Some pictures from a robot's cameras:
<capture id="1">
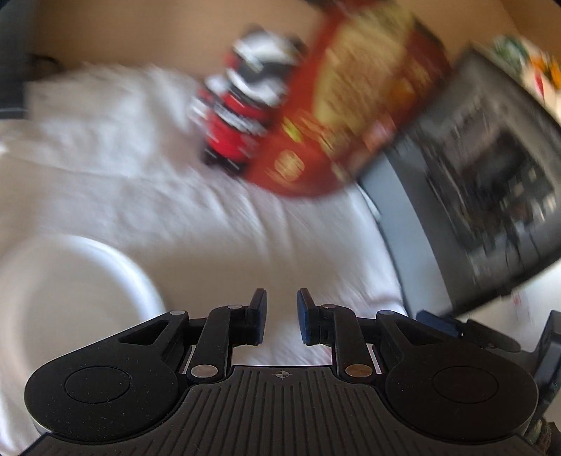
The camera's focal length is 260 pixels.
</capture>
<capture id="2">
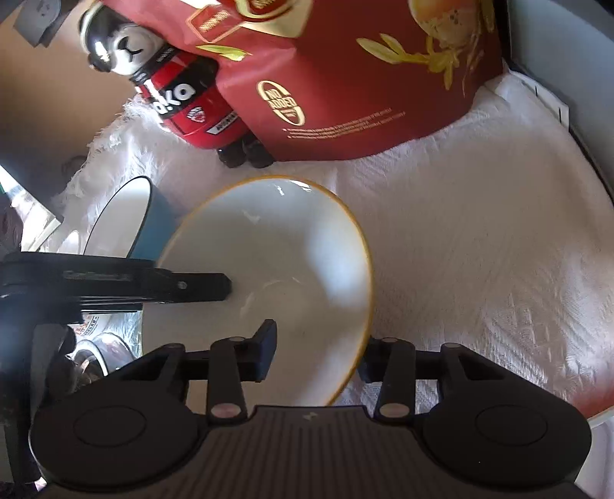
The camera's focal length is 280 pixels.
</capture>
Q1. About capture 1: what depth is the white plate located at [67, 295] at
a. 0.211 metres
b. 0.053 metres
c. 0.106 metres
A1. a

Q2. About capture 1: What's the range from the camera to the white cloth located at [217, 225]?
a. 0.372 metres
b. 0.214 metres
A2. a

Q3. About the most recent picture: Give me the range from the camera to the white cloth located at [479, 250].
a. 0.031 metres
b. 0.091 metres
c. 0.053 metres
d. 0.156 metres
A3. d

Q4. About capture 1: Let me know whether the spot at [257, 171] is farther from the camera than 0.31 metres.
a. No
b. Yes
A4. b

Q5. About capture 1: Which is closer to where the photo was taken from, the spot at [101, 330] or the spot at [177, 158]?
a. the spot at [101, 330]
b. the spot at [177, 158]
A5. a

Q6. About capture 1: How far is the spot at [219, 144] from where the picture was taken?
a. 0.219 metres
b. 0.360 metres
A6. b

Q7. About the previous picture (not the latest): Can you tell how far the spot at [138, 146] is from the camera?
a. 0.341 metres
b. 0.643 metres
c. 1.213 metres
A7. a

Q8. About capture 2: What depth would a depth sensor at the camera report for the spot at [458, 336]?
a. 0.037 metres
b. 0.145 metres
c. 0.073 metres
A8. b

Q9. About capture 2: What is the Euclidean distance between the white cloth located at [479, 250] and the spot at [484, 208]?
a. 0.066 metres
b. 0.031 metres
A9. b

